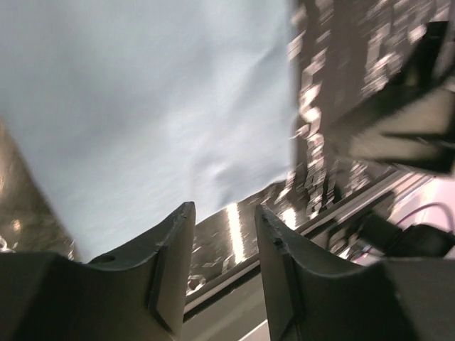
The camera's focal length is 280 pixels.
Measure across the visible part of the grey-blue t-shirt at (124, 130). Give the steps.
True size ≈ 26.2 cm
Endpoints: (9, 130), (291, 130)
Size in the image = 291 - 9 = 282 px
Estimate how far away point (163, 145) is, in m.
0.244
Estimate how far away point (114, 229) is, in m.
0.250
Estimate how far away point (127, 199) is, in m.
0.245
